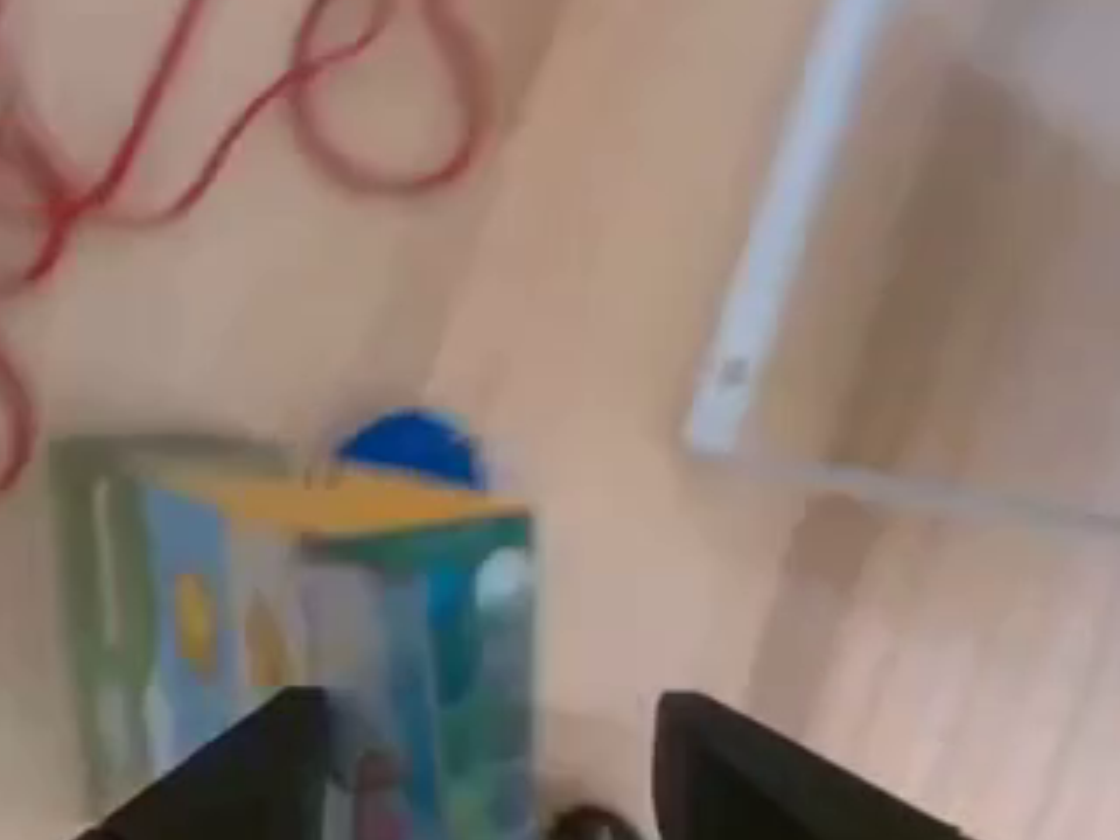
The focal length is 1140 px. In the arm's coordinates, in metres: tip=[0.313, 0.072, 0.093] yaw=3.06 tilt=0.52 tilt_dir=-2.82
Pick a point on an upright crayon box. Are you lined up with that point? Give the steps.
Upright crayon box: at (355, 726)
Going straight down, the gripper lands at: (510, 737)
Offset right in the image ≈ -0.014 m
Offset up in the image ≈ 0.002 m
Image right, in the arm's axes = (cos(yaw), sin(yaw)) = (cos(3.06), sin(3.06)) = (-0.997, 0.082)
Image up, in the arm's axes = (-sin(yaw), cos(yaw)) = (-0.082, -0.997)
Move = offset right × image right + offset up × image up = -0.014 × (-0.997, 0.082) + 0.002 × (-0.082, -0.997) = (0.014, -0.003) m
Target = tip + move = (0.313, 0.072) + (0.014, -0.003) = (0.327, 0.069) m
Distance to move = √(0.014² + (-0.003)²) = 0.014 m
Lined up (within 0.02 m)? 0.014 < 0.02, so yes
